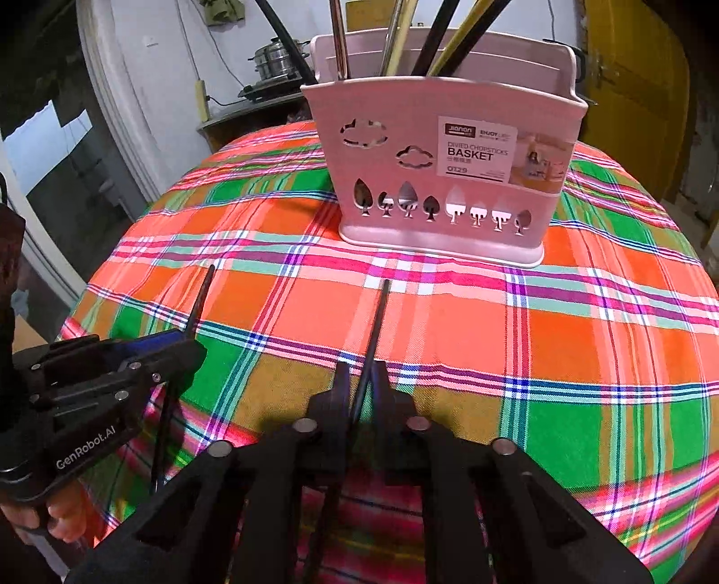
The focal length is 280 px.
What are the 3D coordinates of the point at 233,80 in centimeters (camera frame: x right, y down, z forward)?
(-71.8, -127.3, 108.4)

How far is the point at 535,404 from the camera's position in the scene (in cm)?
10.2

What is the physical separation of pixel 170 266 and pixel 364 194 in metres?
0.184

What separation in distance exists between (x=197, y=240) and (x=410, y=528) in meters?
0.269

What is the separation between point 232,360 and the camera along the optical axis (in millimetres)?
144

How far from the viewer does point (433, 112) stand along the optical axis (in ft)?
0.333

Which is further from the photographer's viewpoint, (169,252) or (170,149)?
(170,149)

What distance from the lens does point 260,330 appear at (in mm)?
153

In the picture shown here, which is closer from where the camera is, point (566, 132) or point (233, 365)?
point (566, 132)

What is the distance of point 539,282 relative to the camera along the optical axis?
0.141 m

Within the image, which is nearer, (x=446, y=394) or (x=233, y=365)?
(x=446, y=394)

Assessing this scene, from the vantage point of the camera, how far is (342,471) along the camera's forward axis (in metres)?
0.064

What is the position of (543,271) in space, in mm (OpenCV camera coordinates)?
(118, -19, 146)

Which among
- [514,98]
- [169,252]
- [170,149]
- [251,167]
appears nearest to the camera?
[514,98]

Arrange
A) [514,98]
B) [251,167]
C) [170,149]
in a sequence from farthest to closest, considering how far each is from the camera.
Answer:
[170,149] > [251,167] > [514,98]

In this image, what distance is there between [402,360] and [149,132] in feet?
4.435

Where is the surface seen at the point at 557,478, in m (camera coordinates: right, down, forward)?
(0.088, 0.078, 0.078)

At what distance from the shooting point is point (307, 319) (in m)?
0.152

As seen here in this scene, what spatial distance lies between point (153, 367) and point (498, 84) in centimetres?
20.7

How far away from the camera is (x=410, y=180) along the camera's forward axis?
140 mm

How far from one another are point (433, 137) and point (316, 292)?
0.108 metres

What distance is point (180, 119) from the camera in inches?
34.54

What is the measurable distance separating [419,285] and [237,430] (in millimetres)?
126
